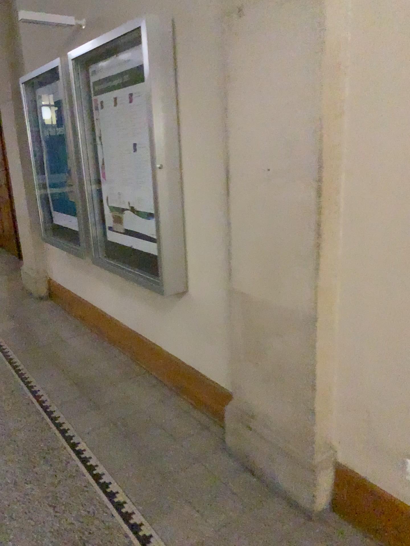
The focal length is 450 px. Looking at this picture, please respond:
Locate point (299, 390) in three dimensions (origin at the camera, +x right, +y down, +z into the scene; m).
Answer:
(0.40, 0.52, 1.92)

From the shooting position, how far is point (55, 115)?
382 cm

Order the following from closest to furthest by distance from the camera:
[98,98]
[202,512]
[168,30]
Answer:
1. [202,512]
2. [168,30]
3. [98,98]

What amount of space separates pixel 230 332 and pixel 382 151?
1139 mm

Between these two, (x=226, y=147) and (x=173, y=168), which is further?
(x=173, y=168)

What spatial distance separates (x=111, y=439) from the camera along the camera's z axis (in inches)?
98.0

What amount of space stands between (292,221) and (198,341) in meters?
1.21

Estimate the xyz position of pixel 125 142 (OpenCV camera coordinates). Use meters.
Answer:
(-0.50, -0.79, 2.87)

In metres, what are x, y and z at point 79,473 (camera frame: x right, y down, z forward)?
(-0.62, 1.02, 2.24)

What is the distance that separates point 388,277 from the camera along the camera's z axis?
62.9 inches

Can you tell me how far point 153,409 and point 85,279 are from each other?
1749 millimetres

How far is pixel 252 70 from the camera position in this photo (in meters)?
1.78

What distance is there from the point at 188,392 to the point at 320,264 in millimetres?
1513

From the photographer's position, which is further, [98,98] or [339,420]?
[98,98]

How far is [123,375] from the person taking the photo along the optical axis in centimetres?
323

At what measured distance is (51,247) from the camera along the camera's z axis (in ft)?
15.3

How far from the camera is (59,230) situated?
429 cm

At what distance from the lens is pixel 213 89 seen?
2184 mm

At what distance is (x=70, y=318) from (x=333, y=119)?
3449mm

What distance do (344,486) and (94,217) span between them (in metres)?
2.40

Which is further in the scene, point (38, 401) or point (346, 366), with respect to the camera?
point (38, 401)

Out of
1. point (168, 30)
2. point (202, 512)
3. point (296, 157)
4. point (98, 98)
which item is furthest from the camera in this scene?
point (98, 98)

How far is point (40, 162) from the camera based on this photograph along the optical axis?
14.2 ft
